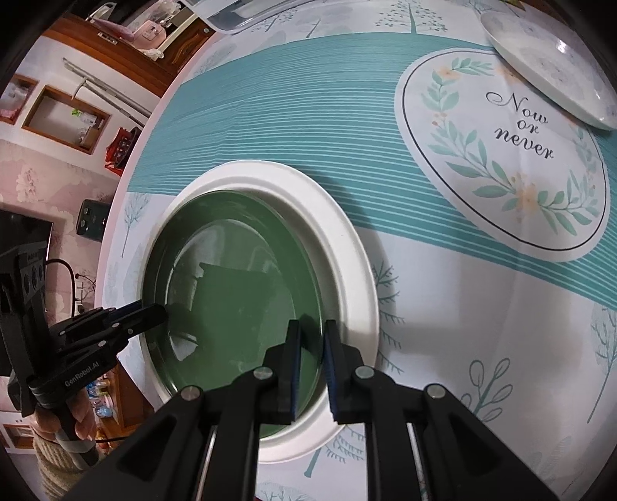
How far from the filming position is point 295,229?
0.434 feet

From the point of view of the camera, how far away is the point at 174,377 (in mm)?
164

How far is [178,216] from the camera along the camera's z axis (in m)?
0.163

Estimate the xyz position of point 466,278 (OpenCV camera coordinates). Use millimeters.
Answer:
(85, 7, 108)

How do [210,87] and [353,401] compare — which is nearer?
[353,401]

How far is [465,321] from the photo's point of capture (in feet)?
0.343

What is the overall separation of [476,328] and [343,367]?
0.081 m

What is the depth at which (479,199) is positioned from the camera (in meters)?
0.108

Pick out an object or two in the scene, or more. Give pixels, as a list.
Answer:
- speckled plate (552, 66)

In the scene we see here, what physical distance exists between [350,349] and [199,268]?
0.420ft

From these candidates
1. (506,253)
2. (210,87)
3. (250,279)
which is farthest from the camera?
(210,87)

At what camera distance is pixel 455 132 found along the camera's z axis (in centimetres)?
11.6

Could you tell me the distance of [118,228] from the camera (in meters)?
0.288

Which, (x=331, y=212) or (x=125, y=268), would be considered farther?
(x=125, y=268)

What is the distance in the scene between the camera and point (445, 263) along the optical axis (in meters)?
0.114

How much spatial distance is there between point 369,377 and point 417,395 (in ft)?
0.063

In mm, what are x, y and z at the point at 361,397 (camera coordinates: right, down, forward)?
(17, 44, 69)

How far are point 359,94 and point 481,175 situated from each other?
11.1 cm
